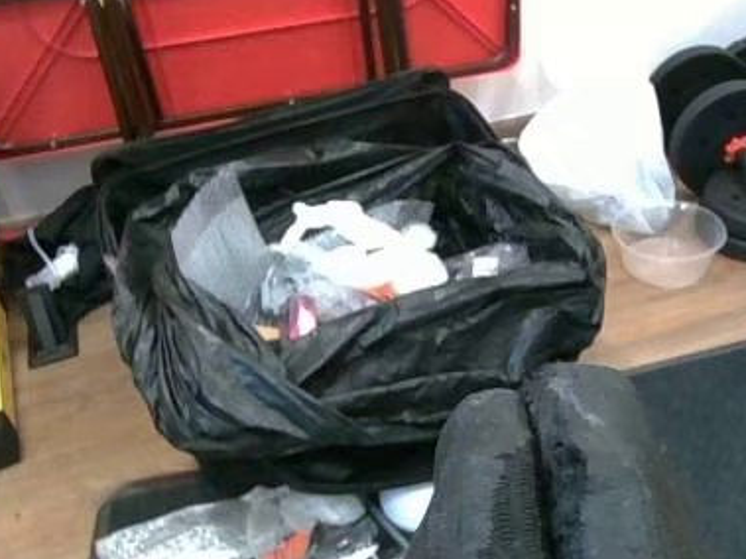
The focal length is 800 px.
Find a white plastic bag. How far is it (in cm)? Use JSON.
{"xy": [593, 140], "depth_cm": 129.9}
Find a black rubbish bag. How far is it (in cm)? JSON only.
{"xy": [335, 410], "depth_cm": 72.1}
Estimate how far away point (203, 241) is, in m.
0.837
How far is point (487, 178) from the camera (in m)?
0.957
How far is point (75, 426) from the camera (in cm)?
100.8
